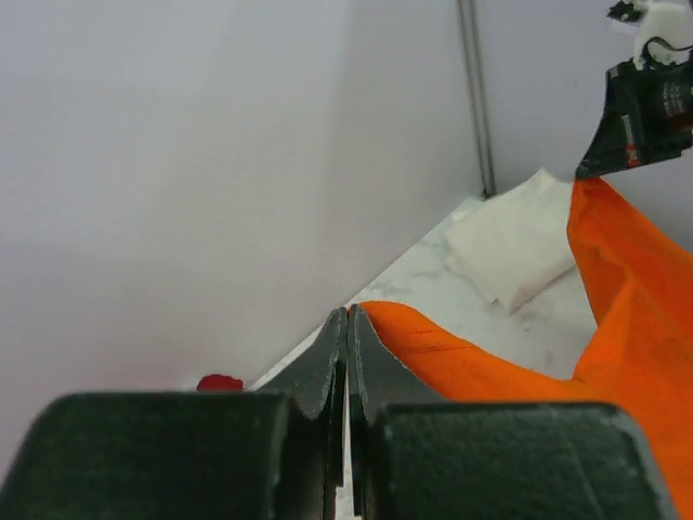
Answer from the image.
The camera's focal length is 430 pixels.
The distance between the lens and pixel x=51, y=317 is 58.3 cm.
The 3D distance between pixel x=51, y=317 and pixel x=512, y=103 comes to 92.8 cm.
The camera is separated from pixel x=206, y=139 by 62.7 cm.
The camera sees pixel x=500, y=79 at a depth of 89.2 cm.
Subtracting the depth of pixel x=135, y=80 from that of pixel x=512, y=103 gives 36.2 cm.
